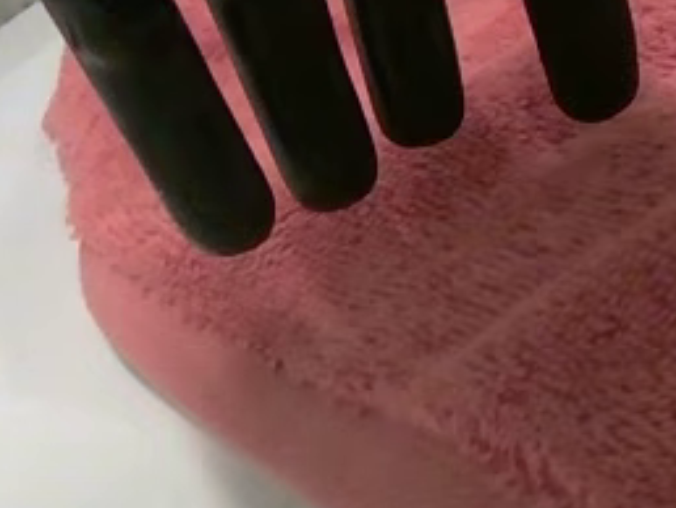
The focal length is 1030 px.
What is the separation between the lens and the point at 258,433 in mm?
164

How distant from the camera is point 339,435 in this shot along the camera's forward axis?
149mm

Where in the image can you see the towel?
[617,386]

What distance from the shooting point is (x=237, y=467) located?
16.7 cm

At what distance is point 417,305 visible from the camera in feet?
0.511

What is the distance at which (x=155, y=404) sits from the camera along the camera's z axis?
19.6 centimetres

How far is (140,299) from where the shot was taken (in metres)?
0.206

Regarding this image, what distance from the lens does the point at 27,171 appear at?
359 millimetres

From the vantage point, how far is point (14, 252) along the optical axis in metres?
0.303
